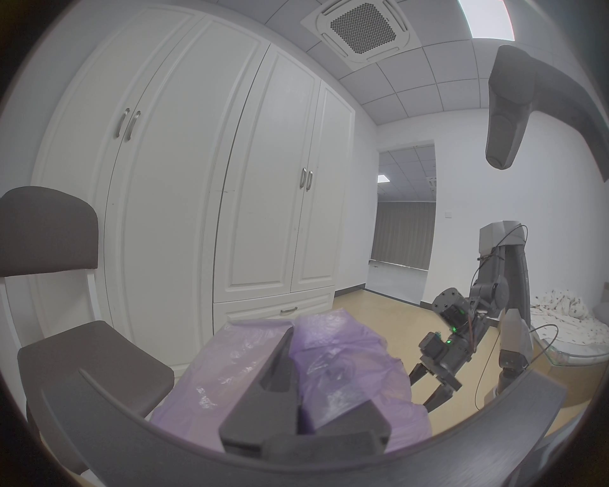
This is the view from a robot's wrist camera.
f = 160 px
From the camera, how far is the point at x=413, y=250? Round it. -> 473cm
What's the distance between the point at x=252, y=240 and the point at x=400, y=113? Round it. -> 299cm
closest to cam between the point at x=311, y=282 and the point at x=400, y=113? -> the point at x=311, y=282
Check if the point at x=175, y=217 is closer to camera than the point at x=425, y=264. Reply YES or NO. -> YES
